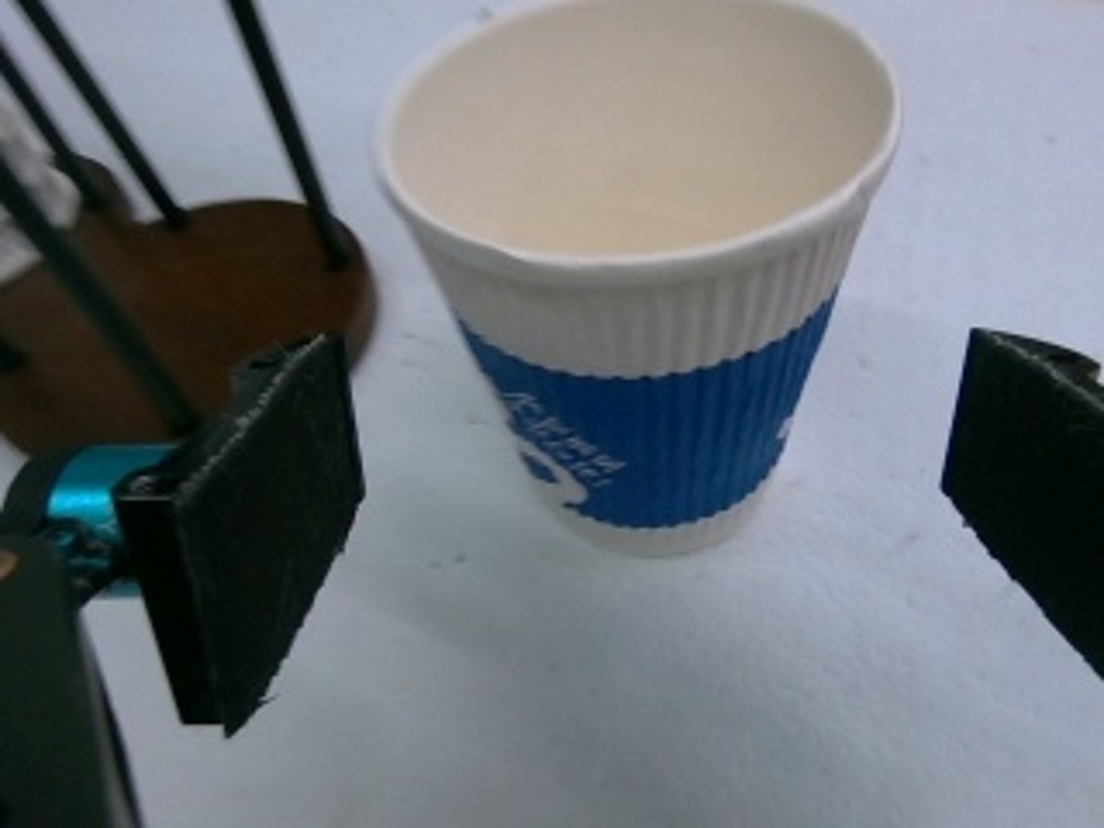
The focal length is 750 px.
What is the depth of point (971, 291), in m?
0.20
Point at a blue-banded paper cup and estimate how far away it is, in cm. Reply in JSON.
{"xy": [636, 146], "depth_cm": 13.8}
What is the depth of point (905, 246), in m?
0.22
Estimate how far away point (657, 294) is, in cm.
9.0
